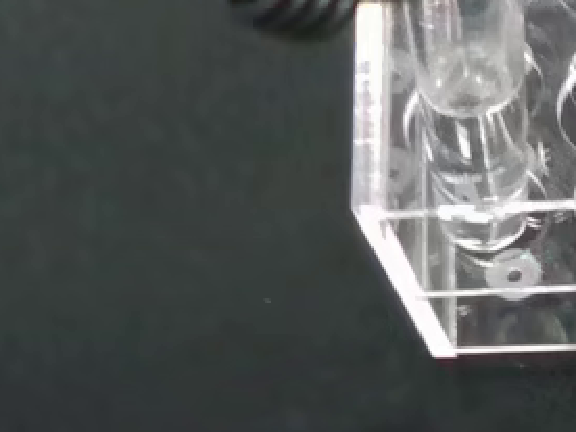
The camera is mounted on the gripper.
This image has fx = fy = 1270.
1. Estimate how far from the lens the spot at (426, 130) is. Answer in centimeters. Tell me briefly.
Along the camera's viewing axis, the spot at (426, 130) is 20.8 centimetres out.
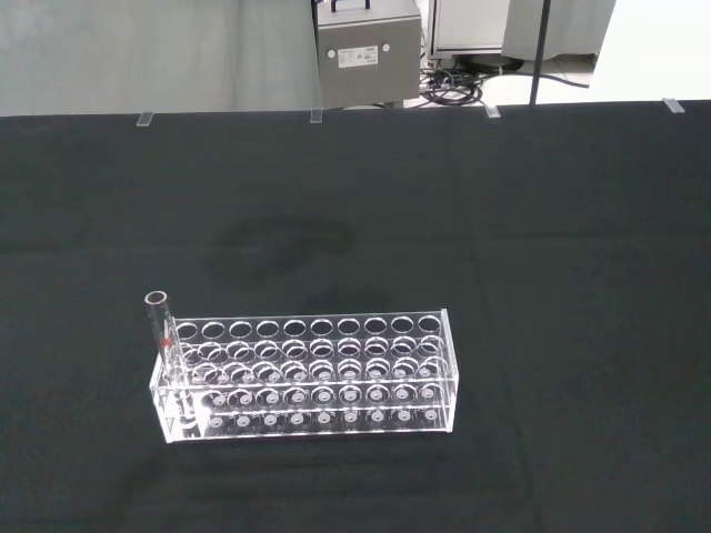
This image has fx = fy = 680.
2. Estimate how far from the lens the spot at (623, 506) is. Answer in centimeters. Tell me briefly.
Along the camera's viewing axis, the spot at (623, 506) is 54.7 centimetres out.
